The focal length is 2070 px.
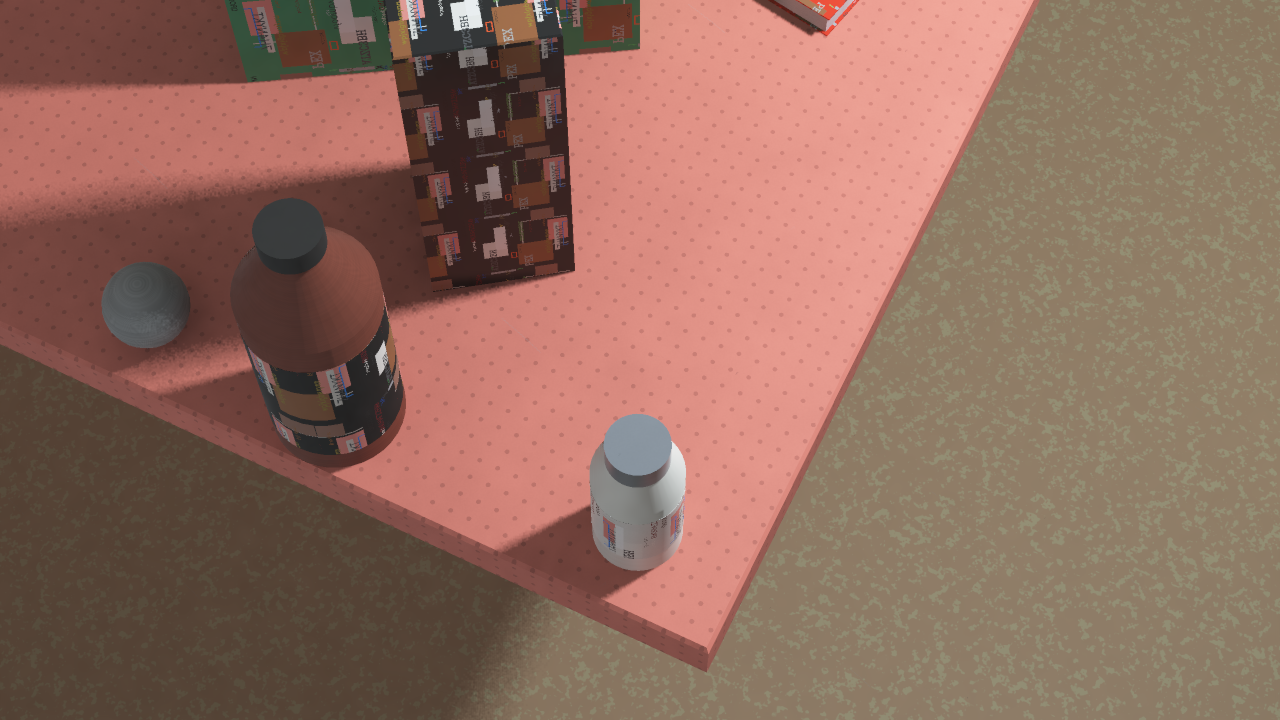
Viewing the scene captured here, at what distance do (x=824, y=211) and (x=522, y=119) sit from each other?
0.210m

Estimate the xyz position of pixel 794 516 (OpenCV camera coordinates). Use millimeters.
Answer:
(124, 126, 1666)

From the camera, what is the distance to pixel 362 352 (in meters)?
0.923

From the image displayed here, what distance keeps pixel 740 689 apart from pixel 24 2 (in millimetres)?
769

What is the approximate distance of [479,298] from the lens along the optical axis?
1050mm

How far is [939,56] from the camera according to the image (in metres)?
1.120

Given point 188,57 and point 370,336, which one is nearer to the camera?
point 370,336

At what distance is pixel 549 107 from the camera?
92.4 centimetres

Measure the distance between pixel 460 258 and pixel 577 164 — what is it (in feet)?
0.322

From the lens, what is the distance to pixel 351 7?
106.2 cm

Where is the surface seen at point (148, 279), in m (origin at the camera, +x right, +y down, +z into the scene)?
(-0.239, -0.039, 1.006)

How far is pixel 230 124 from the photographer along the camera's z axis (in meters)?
1.098

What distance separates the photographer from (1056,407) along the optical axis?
171.1 centimetres

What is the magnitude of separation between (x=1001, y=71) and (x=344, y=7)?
358 mm

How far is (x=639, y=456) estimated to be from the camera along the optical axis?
0.905 m

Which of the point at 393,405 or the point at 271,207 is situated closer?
the point at 271,207

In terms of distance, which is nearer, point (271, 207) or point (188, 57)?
point (271, 207)
